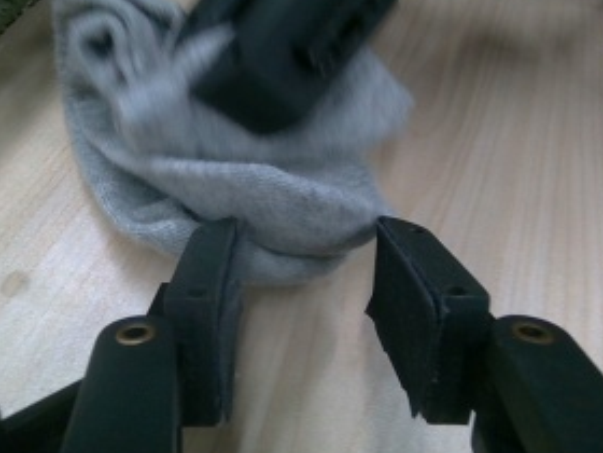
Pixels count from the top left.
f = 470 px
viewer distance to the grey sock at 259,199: 0.086 m
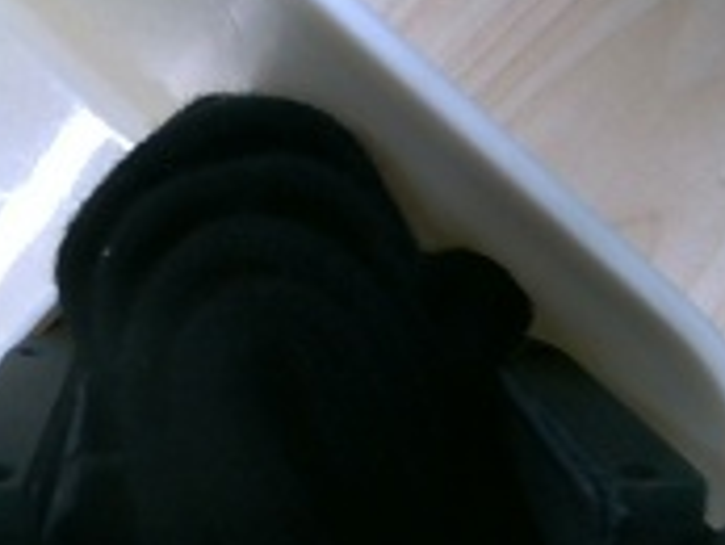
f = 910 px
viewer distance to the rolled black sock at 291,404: 0.067 m
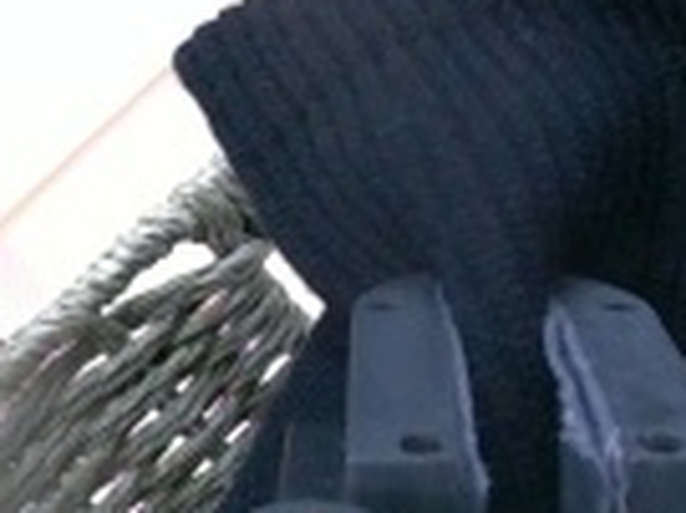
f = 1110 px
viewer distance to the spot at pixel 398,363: 0.091 m
